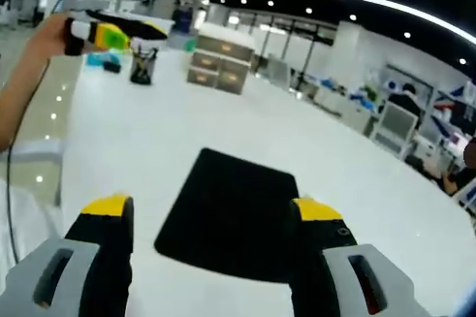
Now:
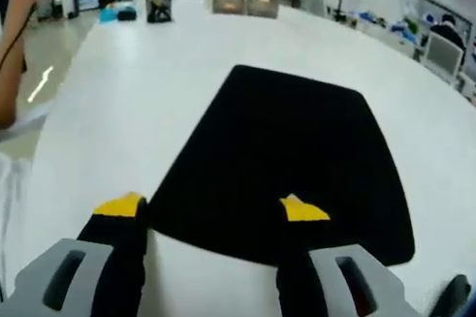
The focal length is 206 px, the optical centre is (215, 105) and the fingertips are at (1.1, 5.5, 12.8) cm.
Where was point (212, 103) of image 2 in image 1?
[187, 180]
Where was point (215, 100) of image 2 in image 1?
[189, 178]
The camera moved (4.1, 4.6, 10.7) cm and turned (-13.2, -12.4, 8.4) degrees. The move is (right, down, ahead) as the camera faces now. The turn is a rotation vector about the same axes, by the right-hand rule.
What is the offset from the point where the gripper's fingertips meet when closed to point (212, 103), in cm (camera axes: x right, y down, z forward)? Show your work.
Same point in image 1: (187, 180)
Lens distortion: small
Corrected for the turn = (187, 180) rotated by (13.2, 12.4, -8.4) degrees = (239, 129)
Disparity in x = 239 − 212 = 27 px
Pixels from centre = 239 − 215 = 24 px
Depth = (focal length × move right − pixels from centre × move ahead) ÷ disparity = (206 × 4.1 − 24 × 10.7) ÷ 27 = (844.6 − 256.8) ÷ 27 = 587.8 ÷ 27 = 21.8 cm
Right of the camera = (x − centre x) × depth ÷ focal length = (212 − 215) × 21.8 ÷ 206 = -0.3 cm
Down from the camera = (y − centre y) × depth ÷ focal length = (103 − 105) × 21.8 ÷ 206 = -0.2 cm
Offset = (right, down, depth) − fingertips = (-0.3, -0.2, 21.8) − (1.1, 5.5, 12.8) = (-1.4, -5.7, 9.0) cm
Would the fingertips close on that exact spot? no
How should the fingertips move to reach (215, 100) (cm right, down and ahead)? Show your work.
Same point in image 1: (189, 178)
Lens distortion: too large to triangulate
Depth by eye ≈ 22.1 cm
Right of the camera = (x − centre x) × depth ÷ focal length = (215 − 215) × 22.1 ÷ 206 = 0.0 cm
Down from the camera = (y − centre y) × depth ÷ focal length = (100 − 105) × 22.1 ÷ 206 = -0.5 cm
Offset = (right, down, depth) − fingertips = (0.0, -0.5, 22.1) − (1.1, 5.5, 12.8) = (-1.1, -6.0, 9.3) cm
Would the fingertips close on that exact spot? no
